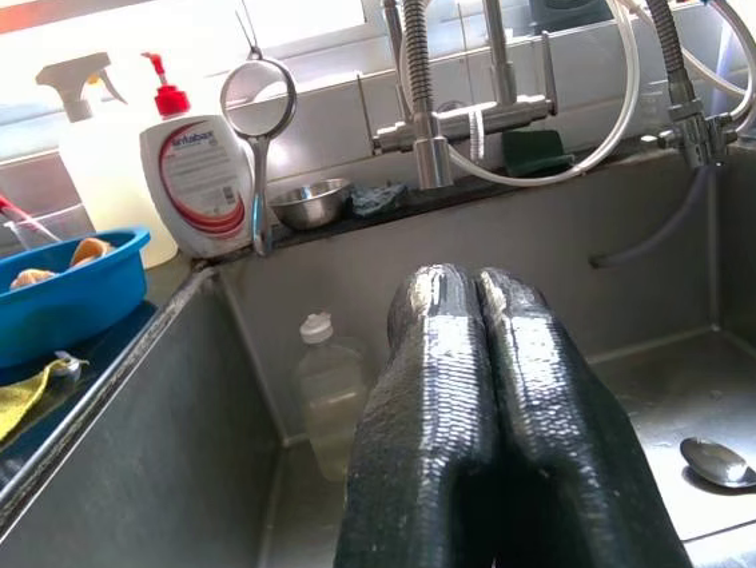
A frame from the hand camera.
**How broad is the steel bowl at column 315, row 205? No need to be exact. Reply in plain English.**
Approximately 7 cm.

